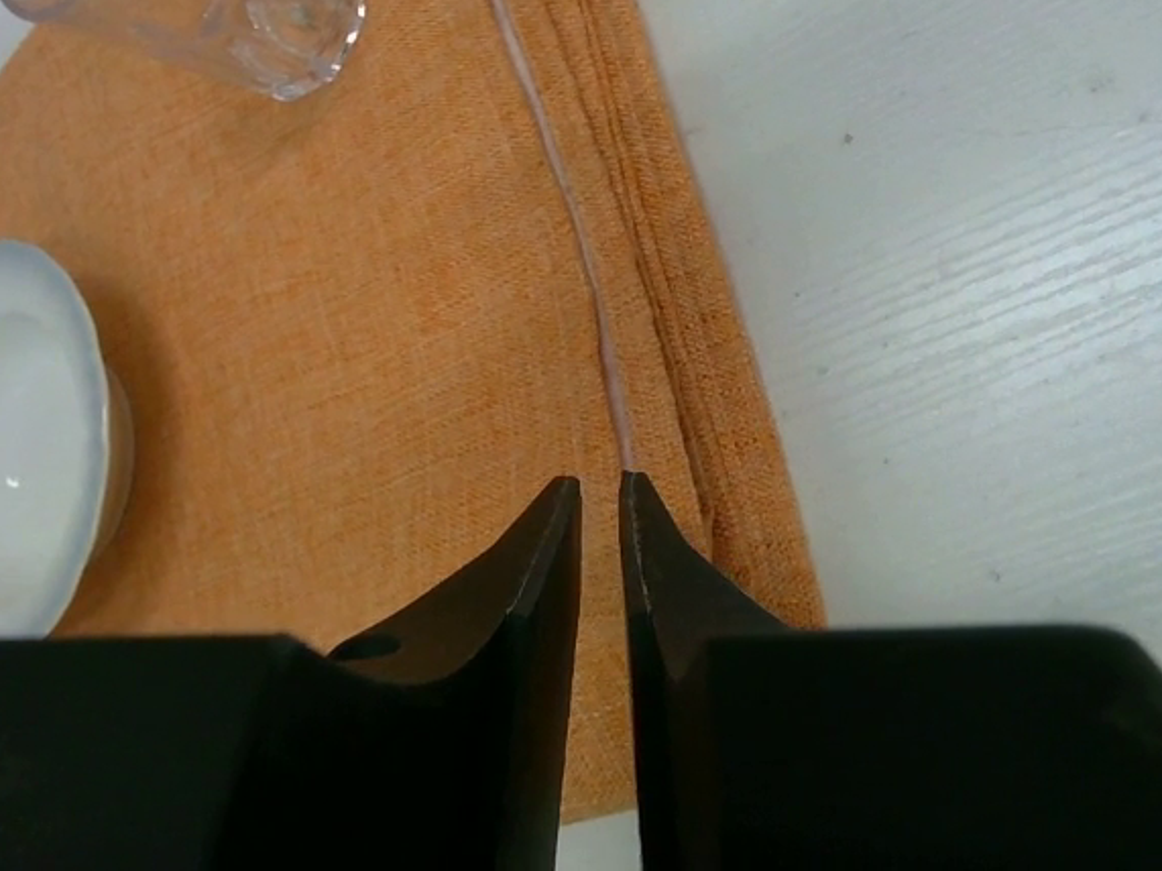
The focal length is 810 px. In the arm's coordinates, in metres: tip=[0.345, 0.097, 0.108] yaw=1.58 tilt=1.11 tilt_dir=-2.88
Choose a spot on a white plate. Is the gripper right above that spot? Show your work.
White plate: pixel (25, 424)
Going straight down, the gripper lands at: (747, 503)
Offset right in the picture ≈ -0.319 m
Offset up in the picture ≈ 0.043 m
Picture right, in the arm's axes = (cos(yaw), sin(yaw)) = (cos(1.58), sin(1.58)) = (-0.009, 1.000)
Picture up, in the arm's axes = (-sin(yaw), cos(yaw)) = (-1.000, -0.009)
Move = offset right * picture right + offset up * picture up = -0.319 * (-0.009, 1.000) + 0.043 * (-1.000, -0.009) = (-0.040, -0.319) m
New position = tip + move = (0.345, 0.097) + (-0.040, -0.319) = (0.305, -0.222) m
Distance to move = sqrt((-0.040)^2 + (-0.319)^2) = 0.321 m
Lined up (within 0.02 m)? 0.321 >= 0.02, so no
